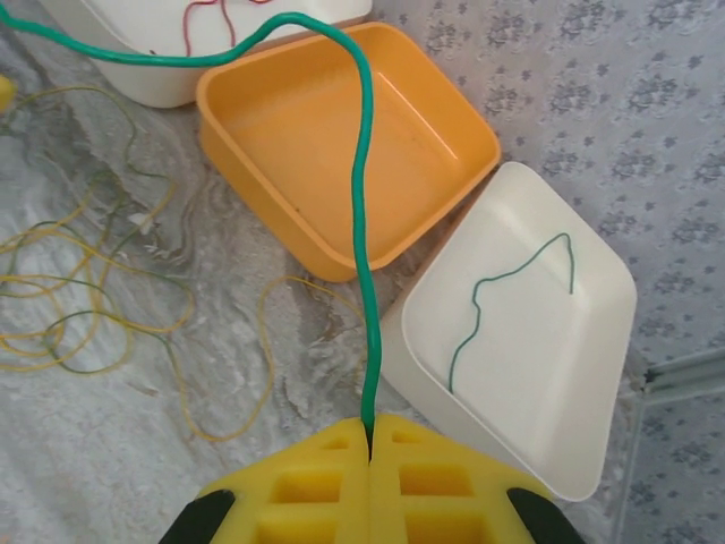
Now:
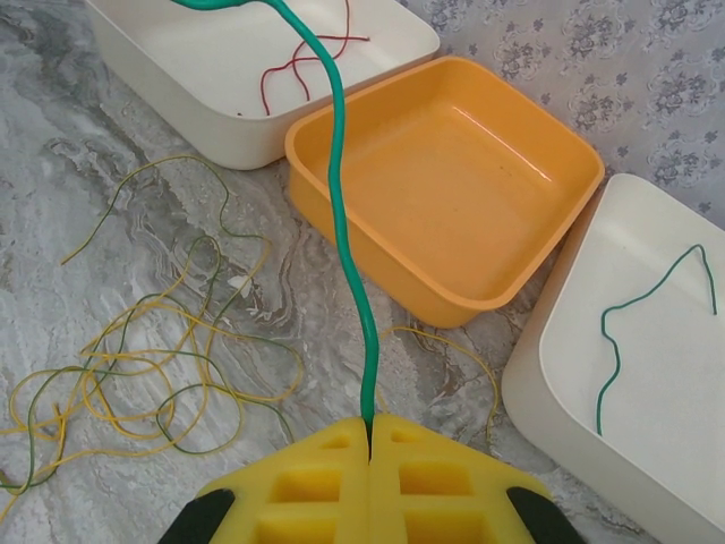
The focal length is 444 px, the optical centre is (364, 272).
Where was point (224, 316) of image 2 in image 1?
[122, 250]
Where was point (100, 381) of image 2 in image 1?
out of view
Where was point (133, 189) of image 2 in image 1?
[32, 111]
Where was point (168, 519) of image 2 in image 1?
[49, 427]
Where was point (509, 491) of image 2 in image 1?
on the gripper
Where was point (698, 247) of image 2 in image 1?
[565, 235]
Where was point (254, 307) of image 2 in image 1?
[152, 245]
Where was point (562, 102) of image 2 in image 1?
[475, 86]
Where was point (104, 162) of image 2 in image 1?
out of view
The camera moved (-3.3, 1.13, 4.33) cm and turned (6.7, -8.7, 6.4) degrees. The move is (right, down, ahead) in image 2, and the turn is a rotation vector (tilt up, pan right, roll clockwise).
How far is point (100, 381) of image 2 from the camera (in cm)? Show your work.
In image 1: out of view, so can't triangulate
Depth ~ 30.2 cm
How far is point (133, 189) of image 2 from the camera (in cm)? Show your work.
In image 1: (32, 111)
Lens distortion: small
Corrected for the turn = (32, 111) rotated by (-6.7, 8.7, -6.4) degrees = (124, 209)
Parallax in y = 209 - 189 = 20 px
Pixels from centre = 209 - 272 = -63 px
Depth = (focal length * move down - pixels from centre * move ahead) / parallax = (444 * 1.13 - (-63) * 4.33) / 20 = (501.72 - (-272.79)) / 20 = 774.51 / 20 = 38.7 cm
